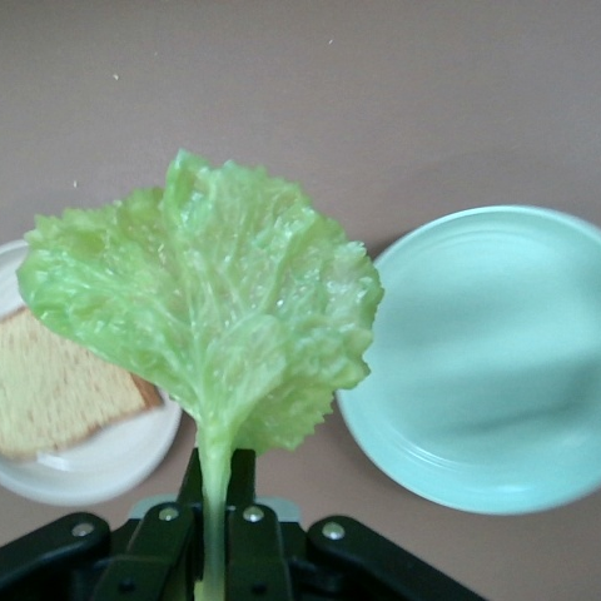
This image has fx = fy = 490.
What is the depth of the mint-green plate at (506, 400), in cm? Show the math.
Physical span ≈ 19.9 cm
Edges: (497, 207), (497, 512)
Span in the image = 512 - 207 = 305 px
Depth = focal length · physical span / span in the image = 490 · 19.9 / 305 = 32.0 cm
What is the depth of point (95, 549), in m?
0.106
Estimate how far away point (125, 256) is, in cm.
14.1
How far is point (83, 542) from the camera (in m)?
0.105
